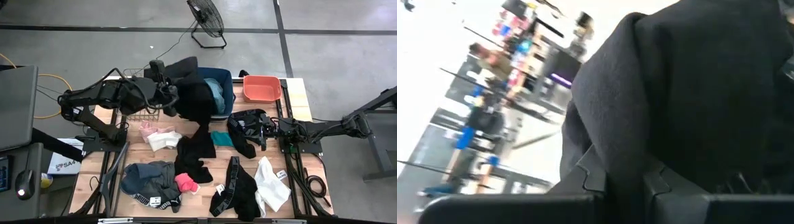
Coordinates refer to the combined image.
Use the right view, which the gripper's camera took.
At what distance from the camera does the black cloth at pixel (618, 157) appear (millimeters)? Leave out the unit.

76

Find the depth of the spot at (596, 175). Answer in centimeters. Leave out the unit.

6.6

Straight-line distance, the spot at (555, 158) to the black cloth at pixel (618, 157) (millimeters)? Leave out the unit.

3251

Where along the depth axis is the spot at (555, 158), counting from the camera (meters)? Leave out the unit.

3.205

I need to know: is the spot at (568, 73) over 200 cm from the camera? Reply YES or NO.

YES

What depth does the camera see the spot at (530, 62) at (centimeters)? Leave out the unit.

341.1

